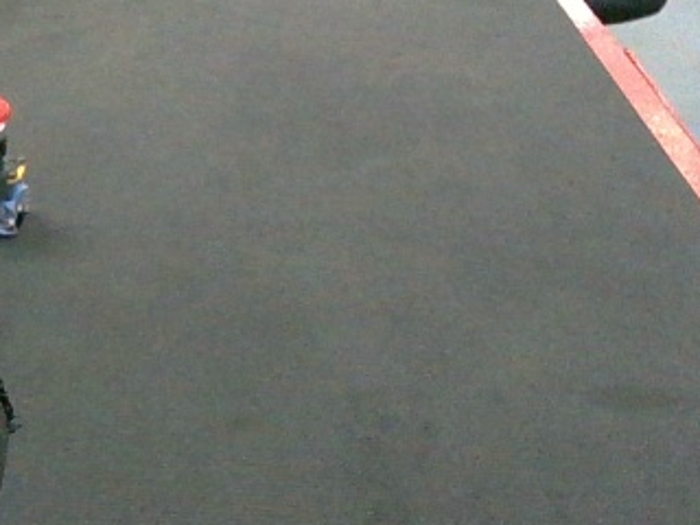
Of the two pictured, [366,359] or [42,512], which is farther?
[366,359]

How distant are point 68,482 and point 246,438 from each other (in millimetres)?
77

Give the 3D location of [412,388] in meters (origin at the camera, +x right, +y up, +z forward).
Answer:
(0.029, -0.059, 0.426)

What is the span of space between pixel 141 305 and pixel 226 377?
74 millimetres

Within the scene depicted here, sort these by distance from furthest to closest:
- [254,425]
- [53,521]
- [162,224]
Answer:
[162,224]
[254,425]
[53,521]

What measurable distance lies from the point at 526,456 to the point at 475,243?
17.1cm

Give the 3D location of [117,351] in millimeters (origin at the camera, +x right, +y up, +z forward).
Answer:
(-116, -44, 434)

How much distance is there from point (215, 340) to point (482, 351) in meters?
0.13

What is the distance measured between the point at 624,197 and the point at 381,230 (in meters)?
0.17

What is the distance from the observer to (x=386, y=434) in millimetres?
399

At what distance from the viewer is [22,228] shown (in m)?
0.52

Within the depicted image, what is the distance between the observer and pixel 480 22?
87.6 cm

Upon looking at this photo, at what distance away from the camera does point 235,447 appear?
386 millimetres

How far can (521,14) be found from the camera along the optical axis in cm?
90.6

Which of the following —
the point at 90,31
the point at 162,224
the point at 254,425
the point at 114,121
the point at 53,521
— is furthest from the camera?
the point at 90,31

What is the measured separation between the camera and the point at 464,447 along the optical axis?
39.7cm

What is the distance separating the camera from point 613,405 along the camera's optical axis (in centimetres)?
42.6

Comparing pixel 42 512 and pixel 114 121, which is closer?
pixel 42 512

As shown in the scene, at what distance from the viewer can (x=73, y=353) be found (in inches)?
16.92

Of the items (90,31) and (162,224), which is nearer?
(162,224)

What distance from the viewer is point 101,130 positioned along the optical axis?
2.090ft

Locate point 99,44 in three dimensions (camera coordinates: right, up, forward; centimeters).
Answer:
(-23.1, 20.1, 78.6)

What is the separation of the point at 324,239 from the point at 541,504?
0.703 feet
